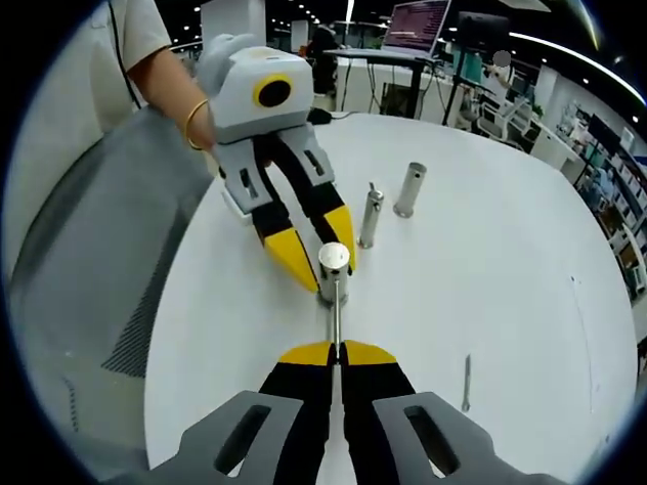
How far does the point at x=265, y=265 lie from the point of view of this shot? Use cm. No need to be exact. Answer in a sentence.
From the viewpoint of this photo, the point at x=265, y=265 is 21 cm away.
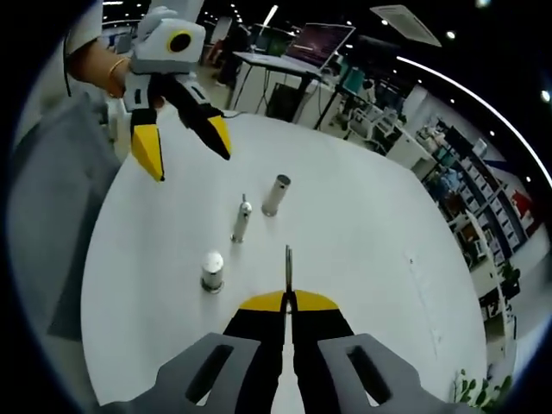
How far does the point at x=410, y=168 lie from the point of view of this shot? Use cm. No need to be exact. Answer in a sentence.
From the viewpoint of this photo, the point at x=410, y=168 is 288 cm away.
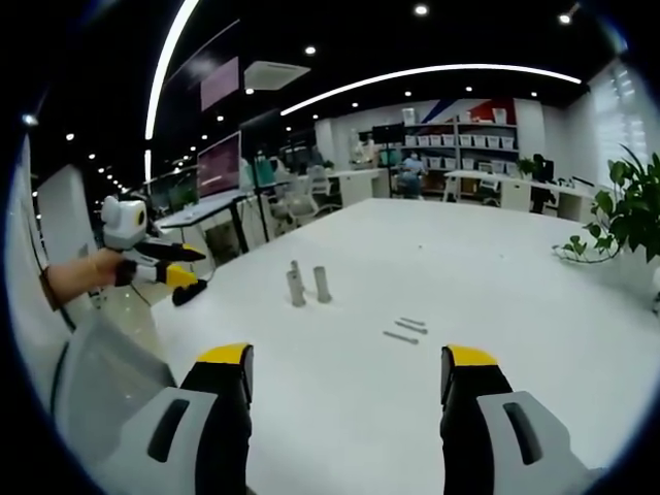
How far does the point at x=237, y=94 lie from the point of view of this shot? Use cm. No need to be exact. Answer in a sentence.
From the viewpoint of this photo, the point at x=237, y=94 is 49 cm away.
